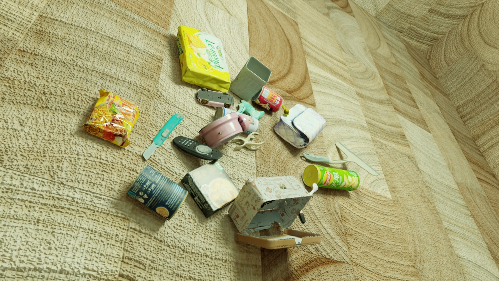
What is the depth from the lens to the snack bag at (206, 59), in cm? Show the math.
Edge pixels: (179, 26), (227, 92)
Actual size across the view ≈ 26.2 cm
Apparent size = √((227 - 179)² + (92 - 26)²) = 82 px
Focal length ≈ 360 px
Depth = focal length · actual size / apparent size = 360 · 26.2 / 82 = 115.0 cm
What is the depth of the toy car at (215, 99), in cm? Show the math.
Edge pixels: (196, 95), (234, 103)
Actual size across the view ≈ 12.1 cm
Apparent size = √((234 - 196)² + (103 - 95)²) = 39 px
Depth = focal length · actual size / apparent size = 360 · 12.1 / 39 = 111.7 cm
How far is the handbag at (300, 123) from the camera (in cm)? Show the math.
Edge pixels: (312, 108), (286, 141)
Actual size across the view ≈ 14.6 cm
Apparent size = √((312 - 286)² + (141 - 108)²) = 42 px
Depth = focal length · actual size / apparent size = 360 · 14.6 / 42 = 125.1 cm
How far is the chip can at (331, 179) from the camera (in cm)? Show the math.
Edge pixels: (302, 174), (360, 180)
Actual size across the view ≈ 19.4 cm
Apparent size = √((360 - 302)² + (180 - 174)²) = 58 px
Depth = focal length · actual size / apparent size = 360 · 19.4 / 58 = 120.4 cm
